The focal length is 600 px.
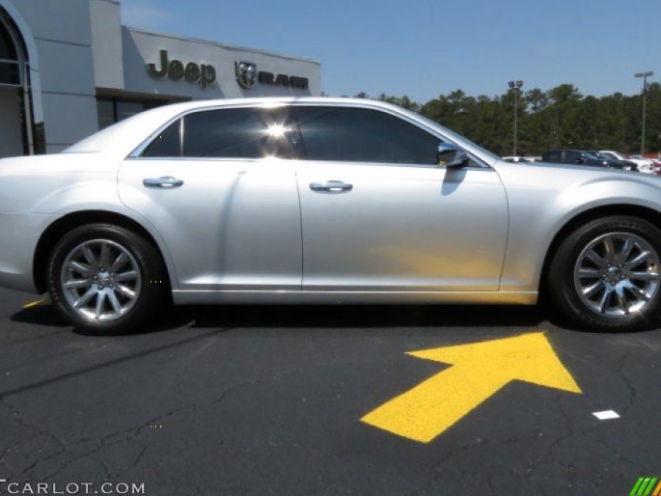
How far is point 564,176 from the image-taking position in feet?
13.2

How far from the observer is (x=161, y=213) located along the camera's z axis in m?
4.07

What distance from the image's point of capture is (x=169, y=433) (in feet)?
9.38

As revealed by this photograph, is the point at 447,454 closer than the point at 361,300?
Yes

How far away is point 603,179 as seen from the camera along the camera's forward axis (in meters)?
4.00

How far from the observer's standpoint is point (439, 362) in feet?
12.0

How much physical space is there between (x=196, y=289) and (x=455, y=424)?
2.06 meters

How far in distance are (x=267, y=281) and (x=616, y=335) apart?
7.90ft

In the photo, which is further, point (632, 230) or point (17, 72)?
point (17, 72)

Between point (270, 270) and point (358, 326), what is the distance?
0.79 meters

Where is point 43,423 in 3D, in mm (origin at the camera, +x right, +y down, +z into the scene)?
(-1406, 858, 2989)

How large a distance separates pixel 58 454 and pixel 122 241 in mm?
1742

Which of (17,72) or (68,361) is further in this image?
(17,72)

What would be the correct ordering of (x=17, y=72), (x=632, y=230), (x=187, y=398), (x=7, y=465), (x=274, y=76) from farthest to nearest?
(x=274, y=76) → (x=17, y=72) → (x=632, y=230) → (x=187, y=398) → (x=7, y=465)

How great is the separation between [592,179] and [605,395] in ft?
5.04

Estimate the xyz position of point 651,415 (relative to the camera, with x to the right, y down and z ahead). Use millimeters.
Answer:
(1569, 817, 2907)

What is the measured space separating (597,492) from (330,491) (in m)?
1.03

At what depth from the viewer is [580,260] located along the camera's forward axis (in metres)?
3.97

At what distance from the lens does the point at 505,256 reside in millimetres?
3964

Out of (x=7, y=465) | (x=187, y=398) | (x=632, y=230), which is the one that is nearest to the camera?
(x=7, y=465)

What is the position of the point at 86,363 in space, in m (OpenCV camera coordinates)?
(-1.52, 0.72, 3.77)

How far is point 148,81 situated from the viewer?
19453 mm

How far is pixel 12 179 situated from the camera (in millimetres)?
4262
